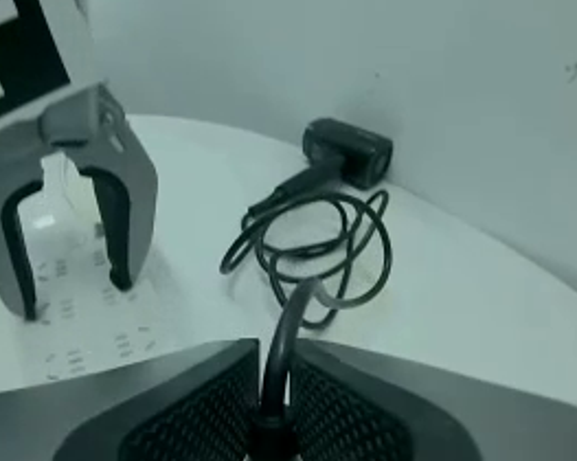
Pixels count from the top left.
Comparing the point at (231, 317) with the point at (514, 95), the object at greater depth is the point at (514, 95).
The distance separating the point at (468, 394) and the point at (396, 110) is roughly 42.4 centimeters.
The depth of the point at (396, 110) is 43.0 centimeters.
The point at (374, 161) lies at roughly 41.7 centimeters from the camera.
